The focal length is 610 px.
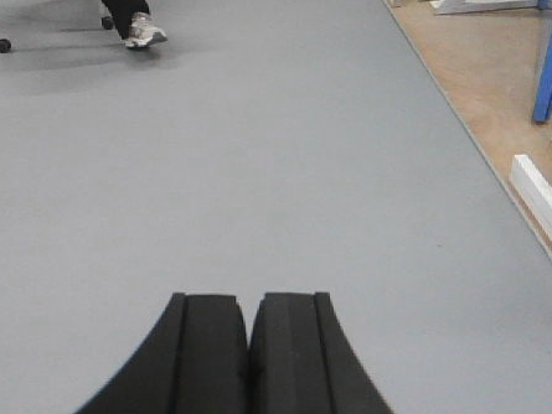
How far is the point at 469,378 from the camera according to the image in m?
1.177

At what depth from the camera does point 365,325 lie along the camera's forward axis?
1.284 metres

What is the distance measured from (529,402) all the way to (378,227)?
1.742 feet

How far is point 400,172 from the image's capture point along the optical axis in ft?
5.607

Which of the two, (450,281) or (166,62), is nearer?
(450,281)

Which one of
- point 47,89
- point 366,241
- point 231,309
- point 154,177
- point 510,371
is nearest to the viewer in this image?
point 231,309

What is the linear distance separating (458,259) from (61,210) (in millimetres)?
1017

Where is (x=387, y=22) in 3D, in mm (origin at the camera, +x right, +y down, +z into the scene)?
(463, -764, 2560)

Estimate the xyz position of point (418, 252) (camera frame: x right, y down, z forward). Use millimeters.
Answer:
(330, 105, 1453)

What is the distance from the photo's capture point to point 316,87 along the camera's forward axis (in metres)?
2.133

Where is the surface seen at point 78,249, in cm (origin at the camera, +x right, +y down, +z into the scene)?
(-48.5, 10.6, 151.2)

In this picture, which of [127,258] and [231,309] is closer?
[231,309]

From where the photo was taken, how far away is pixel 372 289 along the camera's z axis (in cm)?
136.6

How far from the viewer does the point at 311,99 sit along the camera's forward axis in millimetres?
2067

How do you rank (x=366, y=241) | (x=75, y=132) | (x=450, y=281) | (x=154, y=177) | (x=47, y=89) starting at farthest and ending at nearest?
(x=47, y=89) > (x=75, y=132) > (x=154, y=177) > (x=366, y=241) > (x=450, y=281)

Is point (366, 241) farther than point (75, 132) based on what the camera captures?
No

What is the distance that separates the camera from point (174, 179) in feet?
5.695

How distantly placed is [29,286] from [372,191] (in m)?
0.884

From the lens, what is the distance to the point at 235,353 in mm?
118

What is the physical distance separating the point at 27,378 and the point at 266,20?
1.896 m

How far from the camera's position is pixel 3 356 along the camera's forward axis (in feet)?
4.133

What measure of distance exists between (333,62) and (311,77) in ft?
0.464

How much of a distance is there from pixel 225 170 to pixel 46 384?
77.5 cm
